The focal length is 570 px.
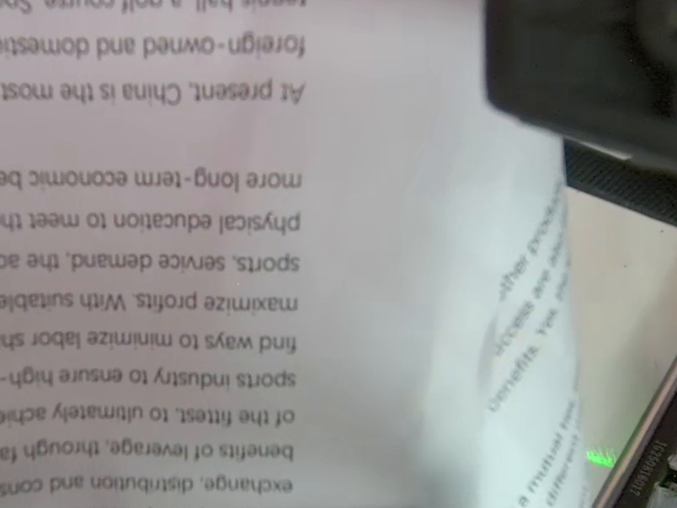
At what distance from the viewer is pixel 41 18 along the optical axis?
8.1 centimetres

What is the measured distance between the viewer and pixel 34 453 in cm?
9.5

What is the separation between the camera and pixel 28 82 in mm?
82

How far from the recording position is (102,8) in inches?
3.33

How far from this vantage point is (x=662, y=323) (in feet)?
0.999

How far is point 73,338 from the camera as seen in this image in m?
0.096

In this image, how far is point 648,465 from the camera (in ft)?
0.979

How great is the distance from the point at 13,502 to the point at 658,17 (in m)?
0.118

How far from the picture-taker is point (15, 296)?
3.47 inches

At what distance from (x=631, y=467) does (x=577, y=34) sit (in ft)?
0.894

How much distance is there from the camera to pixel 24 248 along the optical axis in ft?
0.287

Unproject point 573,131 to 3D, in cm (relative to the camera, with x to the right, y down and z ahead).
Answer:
(2.7, -1.4, 7.5)

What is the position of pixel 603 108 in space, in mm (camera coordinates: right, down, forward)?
(30, -16, 74)

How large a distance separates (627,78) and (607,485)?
0.253 metres

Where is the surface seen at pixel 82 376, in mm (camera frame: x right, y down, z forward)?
(-48, 22, 99)
